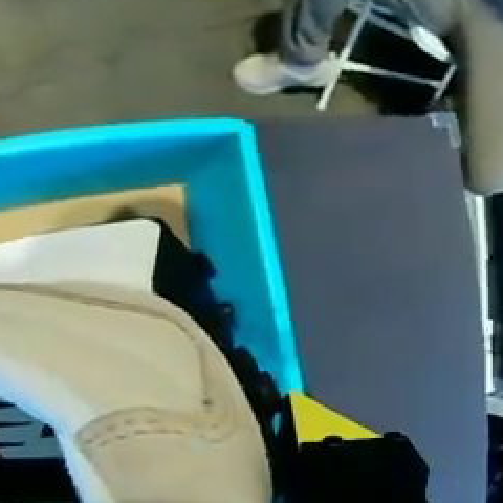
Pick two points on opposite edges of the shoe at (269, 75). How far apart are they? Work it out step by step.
Actual size ≈ 29.0 cm
Endpoints: (233, 75), (334, 75)
Size in pixels = 334 - 233 = 101 px
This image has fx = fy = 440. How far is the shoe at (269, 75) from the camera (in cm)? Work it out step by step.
Distance = focal length * actual size / size in pixels = 440 * 29.0 / 101 = 126.3 cm
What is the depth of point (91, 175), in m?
0.250
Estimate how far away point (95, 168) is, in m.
0.239
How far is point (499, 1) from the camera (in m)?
0.800
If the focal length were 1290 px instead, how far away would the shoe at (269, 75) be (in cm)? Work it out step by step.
Distance = focal length * actual size / size in pixels = 1290 * 29.0 / 101 = 370.4 cm
